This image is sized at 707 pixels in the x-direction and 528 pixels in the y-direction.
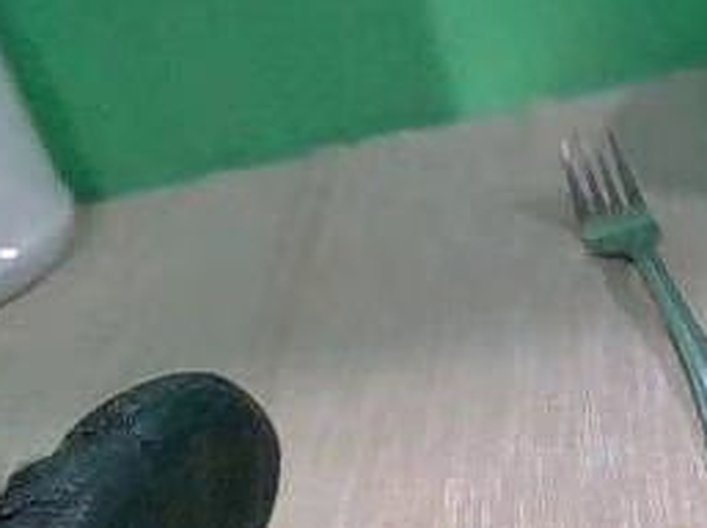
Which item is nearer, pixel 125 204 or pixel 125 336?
pixel 125 336

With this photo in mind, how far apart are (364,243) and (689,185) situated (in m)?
0.12

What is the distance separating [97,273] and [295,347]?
5.26 inches

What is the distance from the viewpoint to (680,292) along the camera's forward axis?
33.4 cm

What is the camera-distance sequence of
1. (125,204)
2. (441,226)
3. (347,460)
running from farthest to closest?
(125,204)
(441,226)
(347,460)

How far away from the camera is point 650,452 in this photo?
27.7cm

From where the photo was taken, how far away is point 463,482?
29.2 cm

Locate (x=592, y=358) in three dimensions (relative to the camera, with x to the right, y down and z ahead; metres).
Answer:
(0.070, 0.028, 0.320)

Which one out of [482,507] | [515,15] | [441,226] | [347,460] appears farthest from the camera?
[515,15]

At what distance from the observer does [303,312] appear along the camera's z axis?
15.72 inches

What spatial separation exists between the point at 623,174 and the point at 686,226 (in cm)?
4.4

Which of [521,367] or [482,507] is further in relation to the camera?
[521,367]

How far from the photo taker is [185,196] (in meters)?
0.52

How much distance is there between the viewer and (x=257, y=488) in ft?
0.34

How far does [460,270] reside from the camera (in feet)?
1.28

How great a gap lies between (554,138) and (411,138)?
0.07m

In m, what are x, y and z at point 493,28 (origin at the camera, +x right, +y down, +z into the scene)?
(0.061, -0.101, 0.482)

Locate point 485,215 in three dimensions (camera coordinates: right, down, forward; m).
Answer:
(0.050, -0.018, 0.418)

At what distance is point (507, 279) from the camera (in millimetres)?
374

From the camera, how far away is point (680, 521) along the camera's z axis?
0.836 feet

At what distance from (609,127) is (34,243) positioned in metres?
0.24

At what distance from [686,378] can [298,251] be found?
0.18 m
